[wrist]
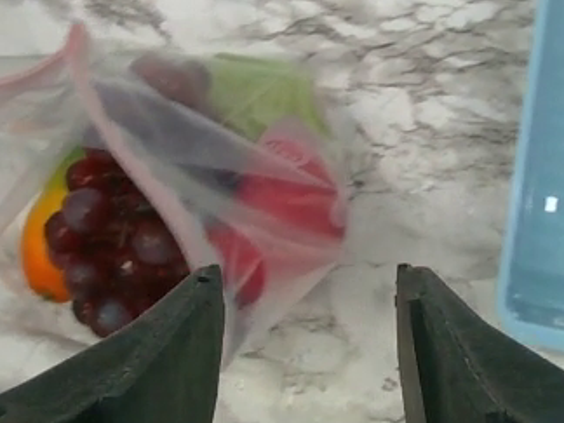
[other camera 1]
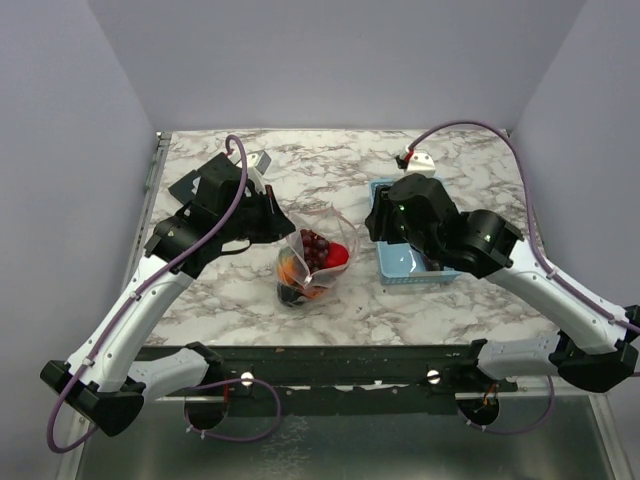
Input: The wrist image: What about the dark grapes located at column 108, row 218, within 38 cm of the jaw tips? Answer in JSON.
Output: {"estimate": true}
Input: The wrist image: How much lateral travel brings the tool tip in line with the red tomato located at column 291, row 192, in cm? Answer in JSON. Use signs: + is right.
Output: {"right_cm": -1.6}
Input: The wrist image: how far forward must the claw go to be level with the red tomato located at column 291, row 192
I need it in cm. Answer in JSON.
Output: {"estimate_cm": 12.3}
